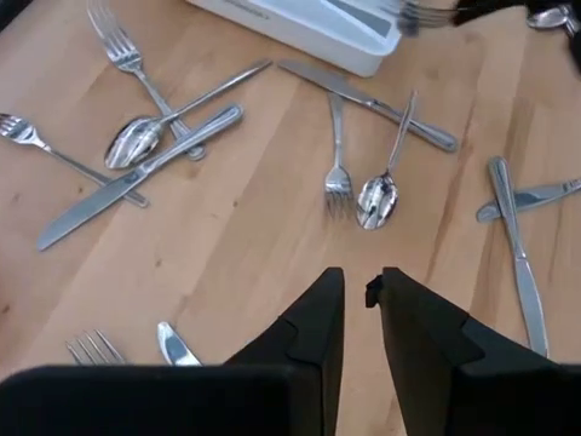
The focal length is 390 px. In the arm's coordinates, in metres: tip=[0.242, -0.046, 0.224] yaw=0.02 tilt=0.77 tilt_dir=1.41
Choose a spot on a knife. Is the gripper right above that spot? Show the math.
Knife: pixel (108, 194)
Spot straight below the gripper: (289, 354)
Gap right in the image ≈ -0.167 m
Gap up in the image ≈ 0.133 m
Image right, in the arm's axes = (cos(yaw), sin(yaw)) = (cos(0.02), sin(0.02)) = (1.000, 0.020)
Image up, in the arm's axes = (-sin(yaw), cos(yaw)) = (-0.020, 1.000)
Move = gap right · image right + gap up · image up = -0.167 · (1.000, 0.020) + 0.133 · (-0.020, 1.000) = (-0.170, 0.130) m
Target = tip + move = (0.242, -0.046) + (-0.170, 0.130) = (0.072, 0.084) m
Distance to move = √((-0.170)² + 0.130²) = 0.214 m
Lined up (within 0.02 m)? 0.214 ≥ 0.02, so no
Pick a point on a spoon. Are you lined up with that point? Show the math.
Spoon: pixel (377, 200)
Spot straight below the gripper: (289, 354)
Gap right in the image ≈ 0.078 m
Gap up in the image ≈ 0.141 m
Image right, in the arm's axes = (cos(yaw), sin(yaw)) = (cos(0.02), sin(0.02)) = (1.000, 0.020)
Image up, in the arm's axes = (-sin(yaw), cos(yaw)) = (-0.020, 1.000)
Move = gap right · image right + gap up · image up = 0.078 · (1.000, 0.020) + 0.141 · (-0.020, 1.000) = (0.075, 0.143) m
Target = tip + move = (0.242, -0.046) + (0.075, 0.143) = (0.317, 0.097) m
Distance to move = √(0.075² + 0.143²) = 0.161 m
Lined up (within 0.02 m)? 0.161 ≥ 0.02, so no
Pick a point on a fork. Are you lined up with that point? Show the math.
Fork: pixel (9, 125)
Spot straight below the gripper: (289, 354)
Gap right in the image ≈ -0.264 m
Gap up in the image ≈ 0.194 m
Image right, in the arm's axes = (cos(yaw), sin(yaw)) = (cos(0.02), sin(0.02)) = (1.000, 0.020)
Image up, in the arm's axes = (-sin(yaw), cos(yaw)) = (-0.020, 1.000)
Move = gap right · image right + gap up · image up = -0.264 · (1.000, 0.020) + 0.194 · (-0.020, 1.000) = (-0.268, 0.189) m
Target = tip + move = (0.242, -0.046) + (-0.268, 0.189) = (-0.026, 0.143) m
Distance to move = √((-0.268)² + 0.189²) = 0.328 m
Lined up (within 0.02 m)? 0.328 ≥ 0.02, so no
